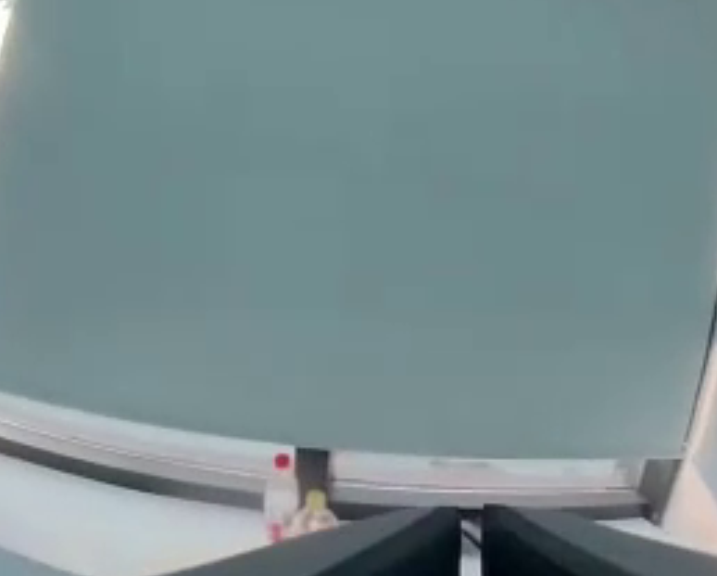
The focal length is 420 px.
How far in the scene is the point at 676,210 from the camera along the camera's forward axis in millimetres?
831

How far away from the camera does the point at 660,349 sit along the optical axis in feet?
2.847

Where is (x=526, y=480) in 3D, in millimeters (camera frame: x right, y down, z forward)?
(514, 625, 1192)

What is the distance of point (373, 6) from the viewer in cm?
84.5

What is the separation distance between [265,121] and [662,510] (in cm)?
149.2

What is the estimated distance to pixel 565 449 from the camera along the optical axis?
913 mm

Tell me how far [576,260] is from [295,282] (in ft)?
2.072

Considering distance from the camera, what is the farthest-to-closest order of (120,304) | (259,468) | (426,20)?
(259,468) → (120,304) → (426,20)

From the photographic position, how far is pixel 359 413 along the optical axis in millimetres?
945

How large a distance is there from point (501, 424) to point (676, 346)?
20.02 inches

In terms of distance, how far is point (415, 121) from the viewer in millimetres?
867

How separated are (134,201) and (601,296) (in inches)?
42.88

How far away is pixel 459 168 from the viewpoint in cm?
87.0

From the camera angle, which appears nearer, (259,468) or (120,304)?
(120,304)

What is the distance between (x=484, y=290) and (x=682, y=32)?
87.5 centimetres

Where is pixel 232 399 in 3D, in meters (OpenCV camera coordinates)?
(-0.295, 0.250, 0.967)

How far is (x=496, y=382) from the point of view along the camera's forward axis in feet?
2.993

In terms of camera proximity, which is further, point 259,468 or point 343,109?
point 259,468

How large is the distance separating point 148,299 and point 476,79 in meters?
0.873

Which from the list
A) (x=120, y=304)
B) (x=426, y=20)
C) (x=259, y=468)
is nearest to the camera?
(x=426, y=20)

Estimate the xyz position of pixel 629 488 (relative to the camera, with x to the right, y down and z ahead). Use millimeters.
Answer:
(854, 670, 1093)

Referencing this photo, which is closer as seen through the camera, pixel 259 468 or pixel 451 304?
pixel 451 304

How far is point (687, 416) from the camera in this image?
34.42 inches
